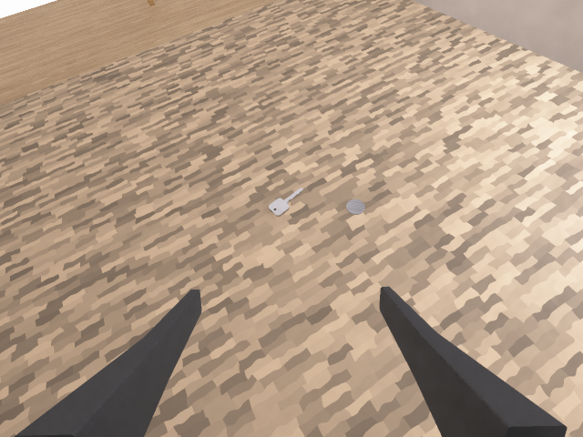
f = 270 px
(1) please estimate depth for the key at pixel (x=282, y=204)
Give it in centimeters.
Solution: approximately 37.6 centimeters
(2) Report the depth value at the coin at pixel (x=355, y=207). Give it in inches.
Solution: approximately 14.3 inches
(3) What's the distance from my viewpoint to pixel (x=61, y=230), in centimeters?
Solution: approximately 39.5 centimeters
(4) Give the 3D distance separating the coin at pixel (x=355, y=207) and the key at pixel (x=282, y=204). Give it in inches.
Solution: approximately 3.9 inches
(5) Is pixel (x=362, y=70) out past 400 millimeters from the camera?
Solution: yep
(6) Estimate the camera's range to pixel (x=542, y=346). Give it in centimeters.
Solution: approximately 26.3 centimeters
